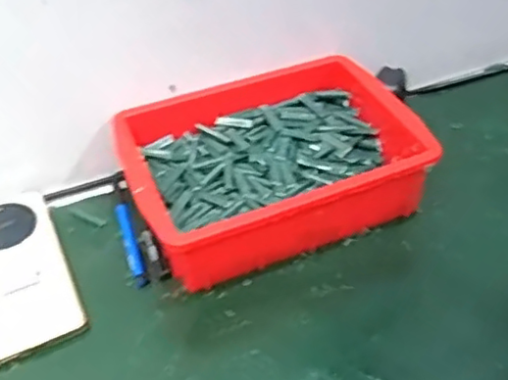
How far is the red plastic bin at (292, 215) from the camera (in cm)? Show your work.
Edge pixels: (139, 214), (417, 113)
True size ≈ 27.0 cm
Size in pixels = √((417 - 139)² + (214 - 113)²) = 296 px
Focal length ≈ 640 px
Distance from the camera = focal length × true size / size in pixels = 640 × 27.0 / 296 = 58.4 cm
